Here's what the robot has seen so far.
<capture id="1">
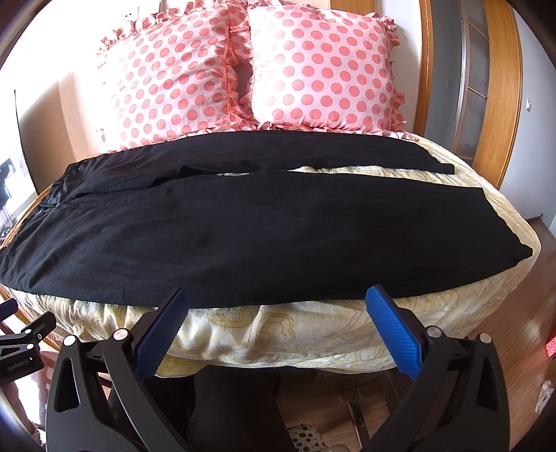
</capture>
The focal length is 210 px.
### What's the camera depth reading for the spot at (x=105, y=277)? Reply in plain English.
It's roughly 15.5 centimetres from the lens.

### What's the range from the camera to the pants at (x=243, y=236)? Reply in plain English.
Close to 19.7 centimetres.

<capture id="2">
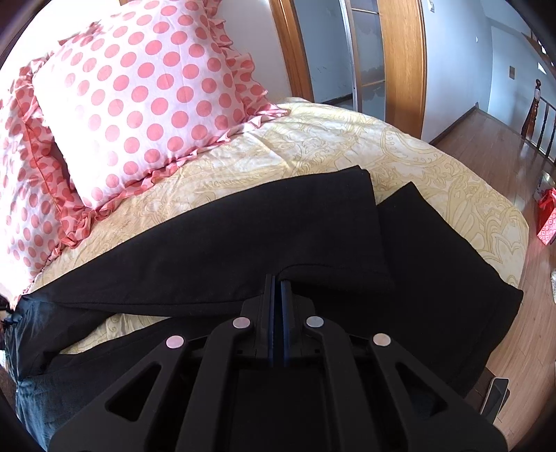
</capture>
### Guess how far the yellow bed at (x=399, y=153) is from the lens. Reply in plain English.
Around 23.1 centimetres.

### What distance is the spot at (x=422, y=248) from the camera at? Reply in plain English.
It's roughly 13.6 centimetres from the lens.

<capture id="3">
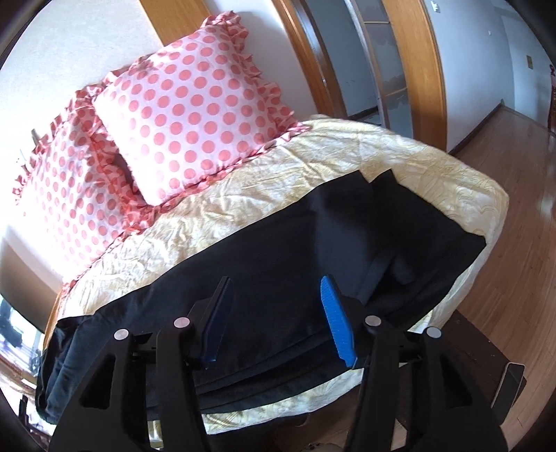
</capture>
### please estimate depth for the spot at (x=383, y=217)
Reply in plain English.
The depth is 21.2 centimetres.

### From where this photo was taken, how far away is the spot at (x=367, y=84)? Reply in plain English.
The depth is 205.5 centimetres.

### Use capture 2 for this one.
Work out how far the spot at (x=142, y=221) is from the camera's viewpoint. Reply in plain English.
The spot at (x=142, y=221) sits about 24.2 centimetres away.

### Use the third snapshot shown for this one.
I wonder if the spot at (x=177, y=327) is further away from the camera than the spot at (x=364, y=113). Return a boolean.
False

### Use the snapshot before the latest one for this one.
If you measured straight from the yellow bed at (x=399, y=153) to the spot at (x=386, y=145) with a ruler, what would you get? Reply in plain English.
About 2.3 centimetres.

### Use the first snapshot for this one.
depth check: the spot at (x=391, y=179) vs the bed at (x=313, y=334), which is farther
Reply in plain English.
Farther: the spot at (x=391, y=179)

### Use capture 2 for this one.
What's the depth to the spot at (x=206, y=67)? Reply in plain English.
It's about 27.7 centimetres away.

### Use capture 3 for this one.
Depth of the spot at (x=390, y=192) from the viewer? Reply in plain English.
It's roughly 23.6 centimetres from the lens.

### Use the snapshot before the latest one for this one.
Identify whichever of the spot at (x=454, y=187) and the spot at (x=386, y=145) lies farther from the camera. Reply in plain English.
The spot at (x=386, y=145) is further.

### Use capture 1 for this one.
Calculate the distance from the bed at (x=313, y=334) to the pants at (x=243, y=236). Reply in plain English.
Just about 10.5 centimetres.

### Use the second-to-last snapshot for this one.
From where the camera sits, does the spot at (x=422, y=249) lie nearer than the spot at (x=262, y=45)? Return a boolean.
True

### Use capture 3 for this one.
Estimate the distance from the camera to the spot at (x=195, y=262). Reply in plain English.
I'd estimate 26.5 centimetres.

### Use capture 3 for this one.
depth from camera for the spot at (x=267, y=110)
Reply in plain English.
Depth: 47.5 centimetres.

